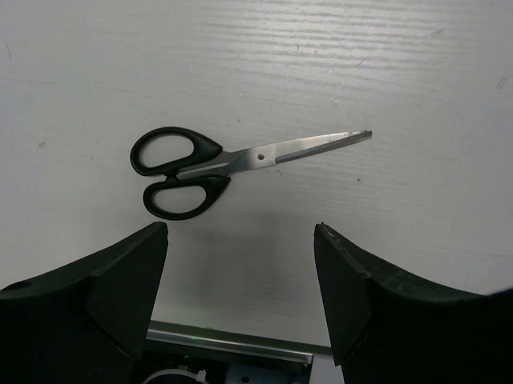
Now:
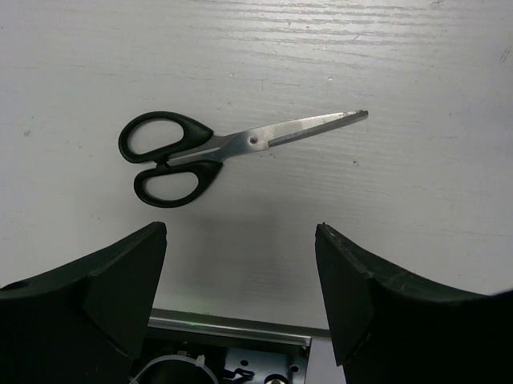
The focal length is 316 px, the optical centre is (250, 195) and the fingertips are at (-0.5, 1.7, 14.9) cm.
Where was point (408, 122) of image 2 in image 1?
[410, 142]
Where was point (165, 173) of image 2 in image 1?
[174, 186]
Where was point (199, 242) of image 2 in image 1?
[203, 255]
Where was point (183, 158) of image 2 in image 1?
[192, 172]
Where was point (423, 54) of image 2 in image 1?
[424, 79]
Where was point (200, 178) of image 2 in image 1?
[208, 192]
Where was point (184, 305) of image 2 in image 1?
[186, 318]
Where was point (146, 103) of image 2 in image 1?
[158, 118]
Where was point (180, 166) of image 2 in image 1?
[189, 180]
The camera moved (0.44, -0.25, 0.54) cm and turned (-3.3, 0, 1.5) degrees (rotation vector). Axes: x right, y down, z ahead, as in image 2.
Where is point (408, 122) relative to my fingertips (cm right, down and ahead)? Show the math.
Match in image 1: (410, 142)
Lens distortion: small
Without the rotation = (410, 142) rotated by (3.3, 0, -1.5) degrees = (410, 119)
Disparity in y = 119 - 122 = -3 px, too small to triangulate
Estimated depth: about 19.1 cm
Right of the camera: about 9.7 cm
Down from the camera: about -4.5 cm
Offset = (right, down, depth) - fingertips = (9.7, -4.5, 19.1) - (-0.5, 1.7, 14.9) = (10.2, -6.2, 4.2) cm
Between the fingers? no
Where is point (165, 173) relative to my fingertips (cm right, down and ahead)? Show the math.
Match in image 1: (174, 186)
Lens distortion: small
Without the rotation = (174, 186) rotated by (3.3, 0, -1.5) degrees = (173, 170)
Disparity in x = 173 - 165 = 8 px, too small to triangulate
Estimated depth: about 20.9 cm
Right of the camera = (x - centre x) * depth / focal length = (165 - 250) * 20.9 / 316 = -5.6 cm
Down from the camera = (y - centre y) * depth / focal length = (173 - 195) * 20.9 / 316 = -1.5 cm
Offset = (right, down, depth) - fingertips = (-5.6, -1.5, 20.9) - (-0.5, 1.7, 14.9) = (-5.1, -3.2, 6.0) cm
Between the fingers? no
